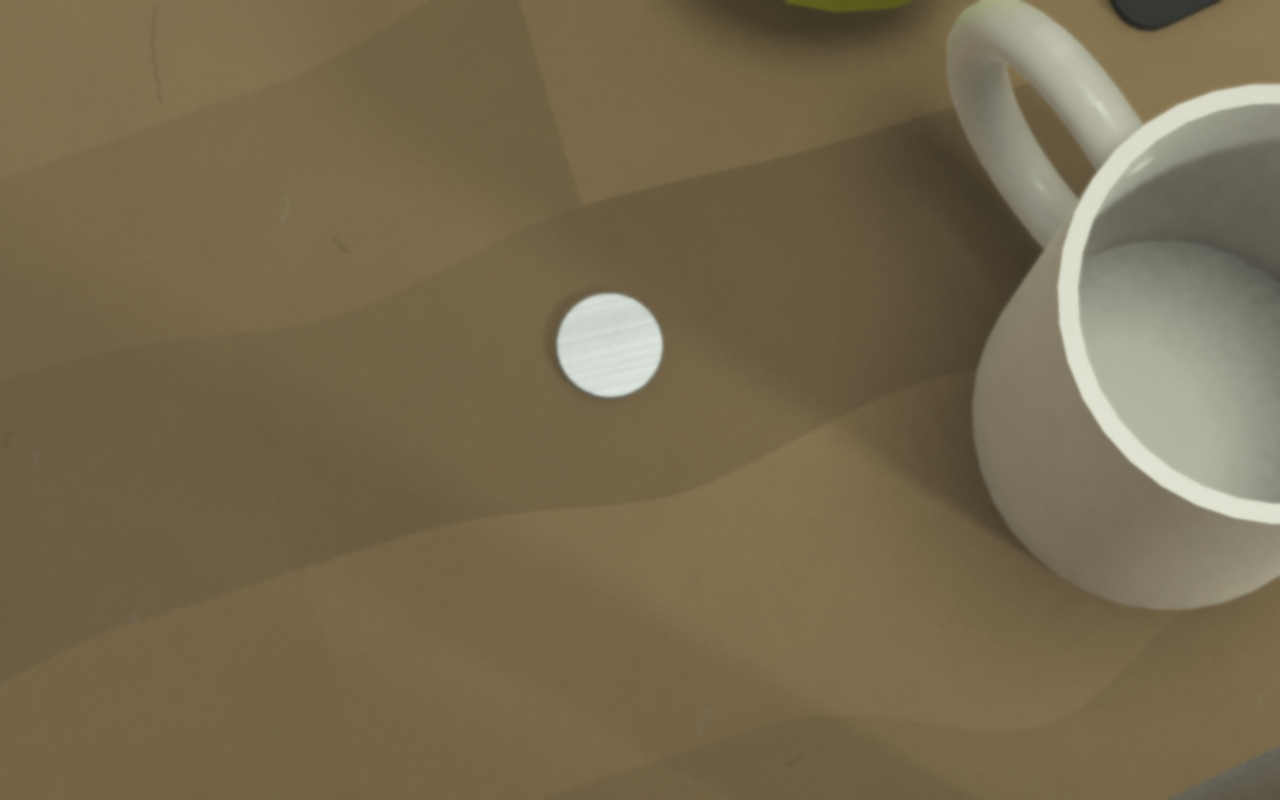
Input: distance between the coin at (x=609, y=346) and the mug at (x=1140, y=320)? (in inches)
Output: 3.7
Input: distance between point (x=1030, y=41) and point (x=955, y=197)? (in inches)
Output: 3.4
Input: distance between point (x=1147, y=455) and point (x=1133, y=611)? (in inches)
Output: 4.1
Input: distance between point (x=1153, y=435) and point (x=874, y=85)? (in inches)
Output: 3.1
Input: Tell me the distance from the camera to the coin at (x=609, y=346). (in inches)
Output: 28.4
